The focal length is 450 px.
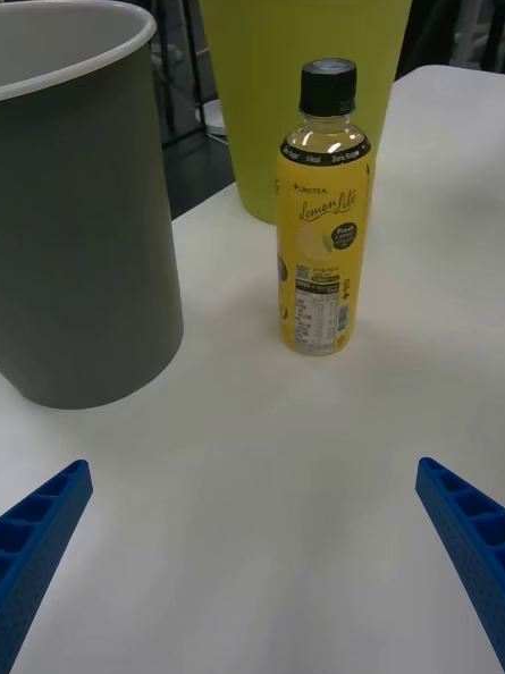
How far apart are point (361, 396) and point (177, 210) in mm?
1709

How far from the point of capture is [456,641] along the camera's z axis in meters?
0.227

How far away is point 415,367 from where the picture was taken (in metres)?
0.354

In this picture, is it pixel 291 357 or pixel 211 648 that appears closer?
pixel 211 648

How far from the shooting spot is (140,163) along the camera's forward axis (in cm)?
25.6

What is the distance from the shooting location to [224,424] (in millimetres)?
330

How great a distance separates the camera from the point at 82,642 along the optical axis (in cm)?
24.0

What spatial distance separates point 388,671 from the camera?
22.1 centimetres

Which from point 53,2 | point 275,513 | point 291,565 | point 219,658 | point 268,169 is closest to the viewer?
point 219,658

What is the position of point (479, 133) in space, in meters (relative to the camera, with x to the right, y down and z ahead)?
(0.326, -0.293, 0.635)

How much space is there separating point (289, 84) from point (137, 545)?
37.8 cm

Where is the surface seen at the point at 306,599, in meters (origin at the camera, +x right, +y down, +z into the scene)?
(0.031, 0.148, 0.246)

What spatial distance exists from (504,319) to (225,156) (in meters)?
2.054

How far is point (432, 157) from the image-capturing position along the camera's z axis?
0.594 meters

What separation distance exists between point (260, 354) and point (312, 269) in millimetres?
100

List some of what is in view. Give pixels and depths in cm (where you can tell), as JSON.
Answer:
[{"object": "gray bin", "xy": [78, 230], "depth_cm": 24.2}, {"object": "green bin", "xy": [294, 83]}, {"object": "bottle", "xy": [318, 253], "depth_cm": 29.2}]

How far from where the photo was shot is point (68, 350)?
0.984 ft

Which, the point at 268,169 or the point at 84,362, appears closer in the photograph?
the point at 84,362
